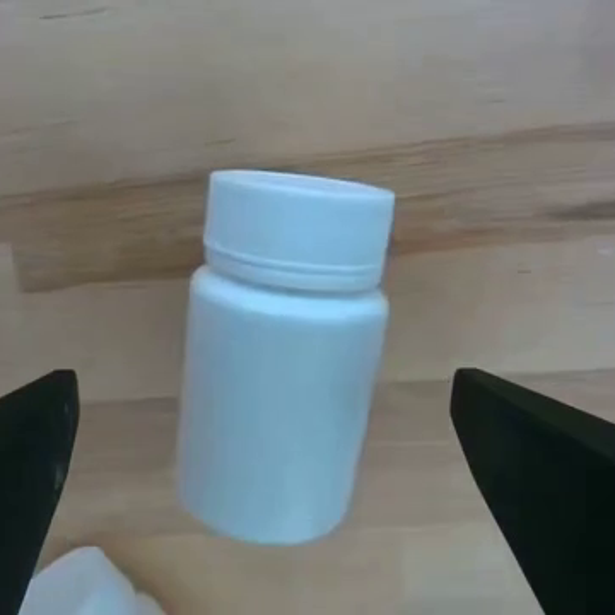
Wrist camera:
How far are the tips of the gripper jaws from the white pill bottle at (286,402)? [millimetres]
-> 7 mm
